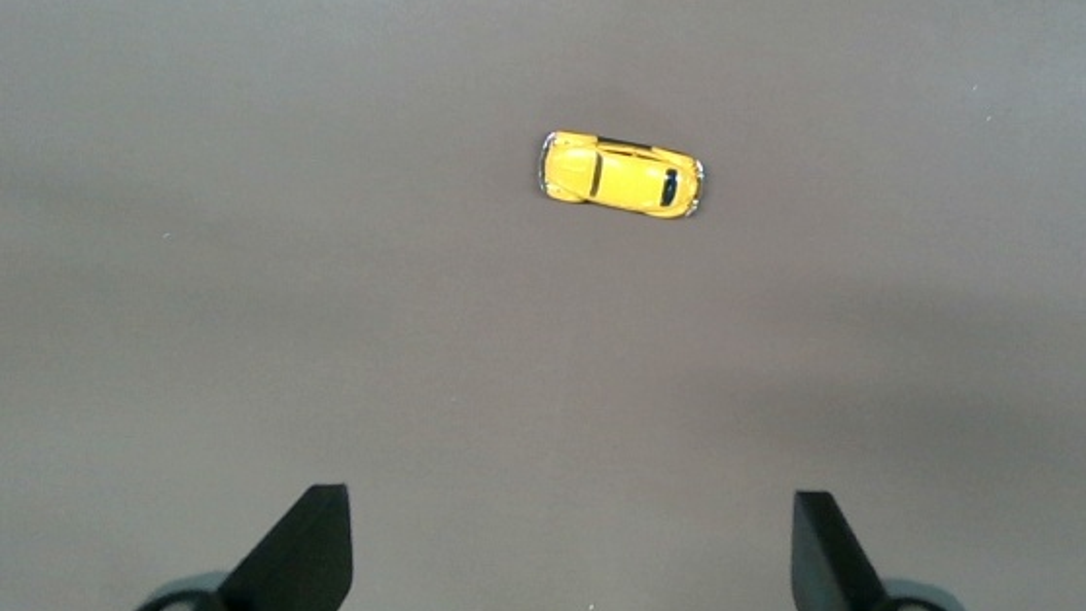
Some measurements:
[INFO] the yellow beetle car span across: 0.043 m.
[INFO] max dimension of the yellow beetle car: 0.112 m.
